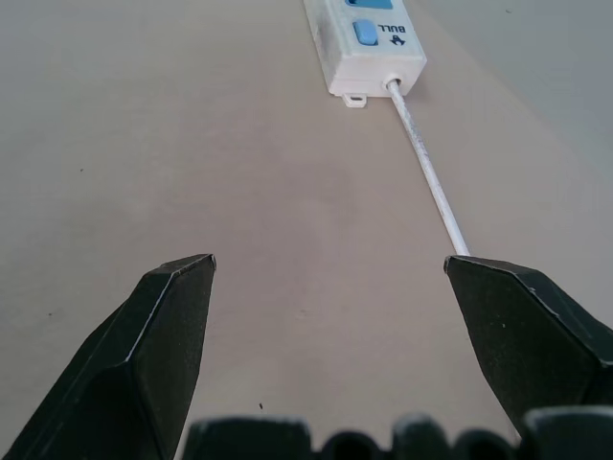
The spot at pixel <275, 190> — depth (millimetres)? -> 226mm
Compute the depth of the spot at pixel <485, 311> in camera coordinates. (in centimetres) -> 8.4cm
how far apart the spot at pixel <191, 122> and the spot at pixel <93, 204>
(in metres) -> 0.077m
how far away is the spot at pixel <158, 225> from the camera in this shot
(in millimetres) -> 199mm
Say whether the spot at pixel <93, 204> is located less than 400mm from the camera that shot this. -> Yes
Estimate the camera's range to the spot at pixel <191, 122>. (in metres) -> 0.233m
